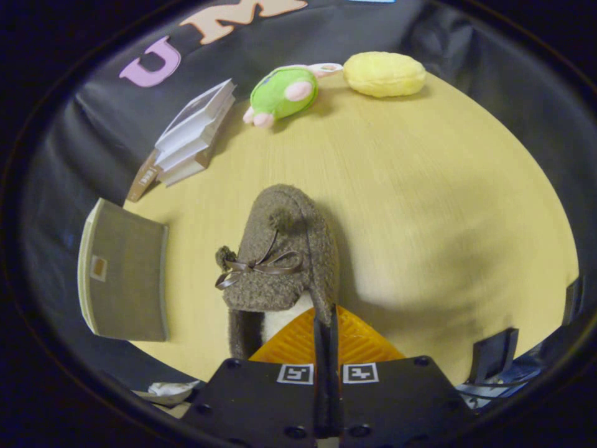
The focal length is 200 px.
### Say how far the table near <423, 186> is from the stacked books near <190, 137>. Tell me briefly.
approx 450 mm

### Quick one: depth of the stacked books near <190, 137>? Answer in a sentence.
The depth is 360 mm.

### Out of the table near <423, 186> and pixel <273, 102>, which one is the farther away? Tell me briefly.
Farther: pixel <273, 102>

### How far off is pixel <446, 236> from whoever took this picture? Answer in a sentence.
I'd estimate 183 mm.

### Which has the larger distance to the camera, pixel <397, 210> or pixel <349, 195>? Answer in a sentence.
The farther one is pixel <349, 195>.

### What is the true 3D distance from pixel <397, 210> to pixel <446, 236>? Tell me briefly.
Around 70 mm.

